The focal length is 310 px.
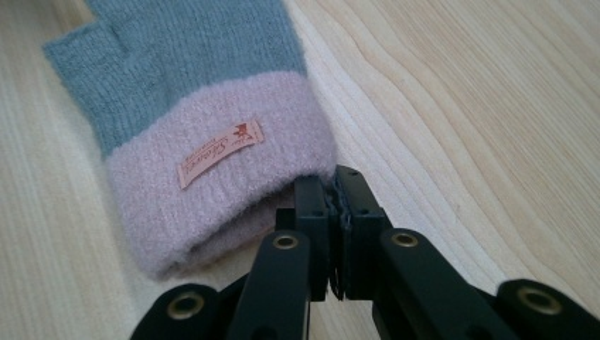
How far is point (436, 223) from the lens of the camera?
0.490 ft

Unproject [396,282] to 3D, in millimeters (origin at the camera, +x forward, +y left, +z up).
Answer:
(62, -20, -23)

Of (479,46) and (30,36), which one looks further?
(479,46)

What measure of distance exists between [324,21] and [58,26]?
146 mm

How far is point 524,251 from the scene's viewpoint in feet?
0.491

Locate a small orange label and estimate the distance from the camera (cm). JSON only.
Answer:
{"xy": [220, 152], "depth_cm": 9.7}

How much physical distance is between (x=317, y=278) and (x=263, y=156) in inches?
1.57

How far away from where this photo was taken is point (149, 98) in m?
0.128

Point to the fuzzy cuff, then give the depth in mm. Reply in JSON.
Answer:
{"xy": [212, 184], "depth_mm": 95}

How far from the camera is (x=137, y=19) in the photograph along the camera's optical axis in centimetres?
14.6

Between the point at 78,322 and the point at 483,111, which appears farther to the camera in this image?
the point at 483,111

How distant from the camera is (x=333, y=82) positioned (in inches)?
6.66

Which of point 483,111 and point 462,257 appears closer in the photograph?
point 462,257

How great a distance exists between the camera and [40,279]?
12.4cm

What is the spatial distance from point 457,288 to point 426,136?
122 mm

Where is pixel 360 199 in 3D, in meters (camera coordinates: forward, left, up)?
(0.085, -0.017, -0.008)

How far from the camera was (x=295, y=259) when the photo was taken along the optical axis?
0.065 meters

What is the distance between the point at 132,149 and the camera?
0.376ft

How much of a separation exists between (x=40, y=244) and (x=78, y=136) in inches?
1.98
